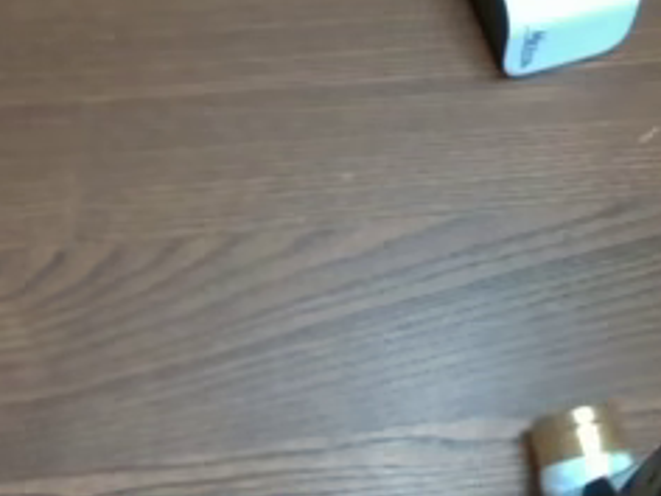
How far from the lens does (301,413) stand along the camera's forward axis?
1.641 feet

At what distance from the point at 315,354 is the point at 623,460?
177 millimetres

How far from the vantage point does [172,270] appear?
526 mm

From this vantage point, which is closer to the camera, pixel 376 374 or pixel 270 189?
pixel 376 374

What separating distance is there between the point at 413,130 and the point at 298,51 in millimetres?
86

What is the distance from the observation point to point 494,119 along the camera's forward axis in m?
0.562

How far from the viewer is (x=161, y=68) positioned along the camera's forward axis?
0.569 meters

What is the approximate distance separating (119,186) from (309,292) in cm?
12.4

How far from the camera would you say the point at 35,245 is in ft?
1.739

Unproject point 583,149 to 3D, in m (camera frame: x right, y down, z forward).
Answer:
(0.159, -0.062, 0.557)

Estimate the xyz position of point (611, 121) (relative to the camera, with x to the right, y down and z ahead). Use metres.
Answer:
(0.180, -0.081, 0.564)

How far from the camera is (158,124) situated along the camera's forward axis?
0.556m

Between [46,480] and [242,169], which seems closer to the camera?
[46,480]

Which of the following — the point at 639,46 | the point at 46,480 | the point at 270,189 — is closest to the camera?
the point at 46,480

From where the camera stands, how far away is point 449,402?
0.503 m

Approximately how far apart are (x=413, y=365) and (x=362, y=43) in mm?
207

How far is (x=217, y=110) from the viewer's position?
56.0 centimetres

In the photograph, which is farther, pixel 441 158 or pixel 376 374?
pixel 441 158

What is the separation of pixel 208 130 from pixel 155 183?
45 mm

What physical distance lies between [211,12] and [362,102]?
10.9 cm

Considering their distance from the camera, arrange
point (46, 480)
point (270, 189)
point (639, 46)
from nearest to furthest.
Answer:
point (46, 480), point (270, 189), point (639, 46)

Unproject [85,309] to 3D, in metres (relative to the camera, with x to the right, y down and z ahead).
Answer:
(-0.130, 0.034, 0.518)

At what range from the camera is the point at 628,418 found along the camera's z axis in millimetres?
500
